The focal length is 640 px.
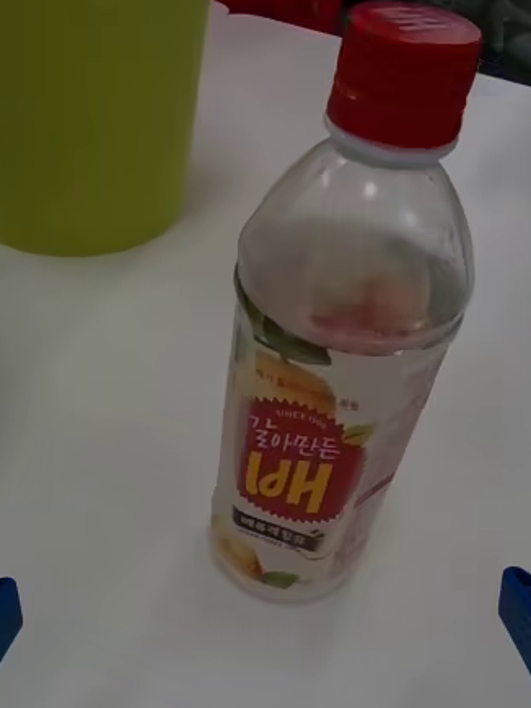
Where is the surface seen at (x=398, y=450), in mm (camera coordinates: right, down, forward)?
(44, 32, 210)

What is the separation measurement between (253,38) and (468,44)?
2.313 ft

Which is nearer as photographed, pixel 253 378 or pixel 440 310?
pixel 440 310

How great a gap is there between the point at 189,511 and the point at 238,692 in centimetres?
8.2

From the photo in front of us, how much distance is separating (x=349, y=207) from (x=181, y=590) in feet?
0.571

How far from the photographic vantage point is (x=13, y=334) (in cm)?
35.8

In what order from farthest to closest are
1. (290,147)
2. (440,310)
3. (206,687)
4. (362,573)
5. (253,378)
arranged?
(290,147)
(362,573)
(206,687)
(253,378)
(440,310)

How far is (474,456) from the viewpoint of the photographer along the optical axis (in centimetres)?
32.8

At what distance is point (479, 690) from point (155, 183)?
33.4cm

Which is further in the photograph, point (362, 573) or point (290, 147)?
point (290, 147)

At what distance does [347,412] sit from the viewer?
180 mm

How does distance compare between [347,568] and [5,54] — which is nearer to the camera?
[347,568]

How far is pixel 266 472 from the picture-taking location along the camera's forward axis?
0.207 m

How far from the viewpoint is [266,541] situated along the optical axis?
232 mm

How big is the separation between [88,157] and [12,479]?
191 mm

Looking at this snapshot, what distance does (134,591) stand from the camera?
0.830ft

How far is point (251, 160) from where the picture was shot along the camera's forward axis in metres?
0.543

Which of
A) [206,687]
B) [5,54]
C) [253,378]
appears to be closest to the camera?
[253,378]

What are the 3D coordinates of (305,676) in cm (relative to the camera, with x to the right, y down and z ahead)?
(1.5, 12.4, 23.5)

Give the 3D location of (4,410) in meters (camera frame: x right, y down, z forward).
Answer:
(-0.130, 0.029, 0.317)

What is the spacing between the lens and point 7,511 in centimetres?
27.4

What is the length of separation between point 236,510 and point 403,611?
3.56 inches

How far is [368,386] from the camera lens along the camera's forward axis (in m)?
0.173
